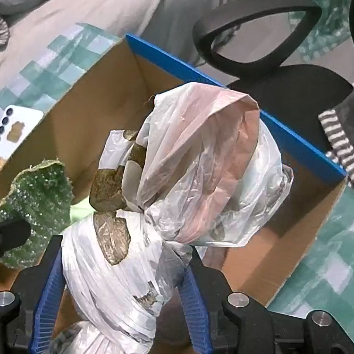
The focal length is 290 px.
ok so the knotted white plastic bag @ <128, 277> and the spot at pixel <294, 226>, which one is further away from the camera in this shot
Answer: The spot at pixel <294, 226>.
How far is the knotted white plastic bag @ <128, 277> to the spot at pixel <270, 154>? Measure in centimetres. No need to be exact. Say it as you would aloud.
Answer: Seven centimetres.
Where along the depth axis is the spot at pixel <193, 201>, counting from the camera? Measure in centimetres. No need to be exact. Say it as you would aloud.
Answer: Ten centimetres.
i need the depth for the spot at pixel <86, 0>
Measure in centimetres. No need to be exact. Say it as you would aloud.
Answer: Seventy-six centimetres.
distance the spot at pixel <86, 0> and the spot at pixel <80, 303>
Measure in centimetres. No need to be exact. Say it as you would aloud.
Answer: Ninety-two centimetres.
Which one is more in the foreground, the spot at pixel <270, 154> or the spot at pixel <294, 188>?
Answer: The spot at pixel <270, 154>.
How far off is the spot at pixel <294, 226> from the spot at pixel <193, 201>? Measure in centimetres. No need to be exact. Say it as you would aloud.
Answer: Nineteen centimetres.
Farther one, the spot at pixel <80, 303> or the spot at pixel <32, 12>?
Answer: The spot at pixel <32, 12>.
